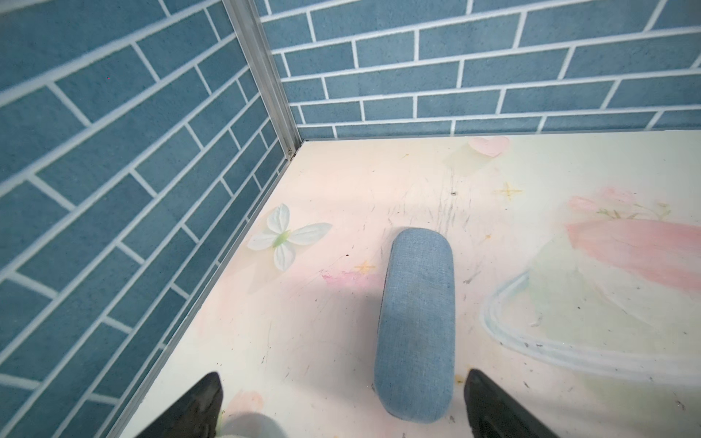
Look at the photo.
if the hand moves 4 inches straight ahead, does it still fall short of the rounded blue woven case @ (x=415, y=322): no
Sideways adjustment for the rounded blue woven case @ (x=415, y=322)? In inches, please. right: 2.4 inches
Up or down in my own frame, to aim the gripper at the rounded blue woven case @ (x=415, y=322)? down
